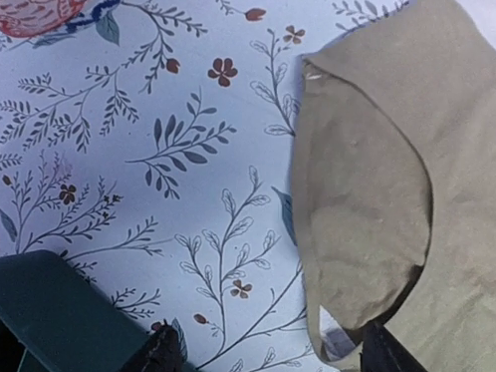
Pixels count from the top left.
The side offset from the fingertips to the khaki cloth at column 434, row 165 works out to 0.09m to the right.
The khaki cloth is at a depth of 0.18m.
